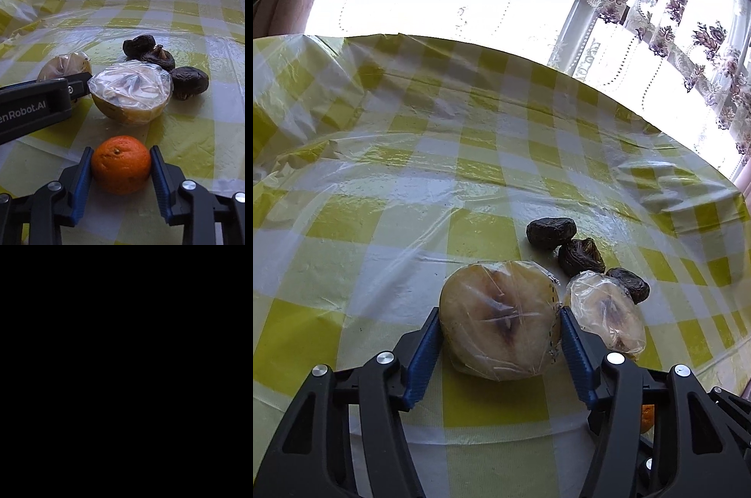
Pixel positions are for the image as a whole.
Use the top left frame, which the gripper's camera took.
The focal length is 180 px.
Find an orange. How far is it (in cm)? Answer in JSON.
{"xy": [121, 164], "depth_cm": 9.6}
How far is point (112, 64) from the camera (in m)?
0.214
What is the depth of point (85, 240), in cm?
9.2
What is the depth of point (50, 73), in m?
0.164
